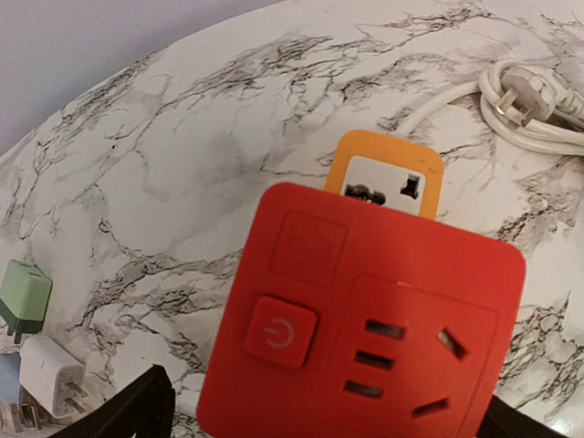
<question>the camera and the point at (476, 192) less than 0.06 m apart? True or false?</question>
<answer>false</answer>
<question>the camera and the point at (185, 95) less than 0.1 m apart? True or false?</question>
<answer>false</answer>
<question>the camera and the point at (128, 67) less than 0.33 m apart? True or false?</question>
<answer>true</answer>
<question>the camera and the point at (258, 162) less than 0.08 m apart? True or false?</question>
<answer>false</answer>
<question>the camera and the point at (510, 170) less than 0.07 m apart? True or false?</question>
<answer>false</answer>
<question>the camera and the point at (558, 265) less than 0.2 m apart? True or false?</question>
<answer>true</answer>
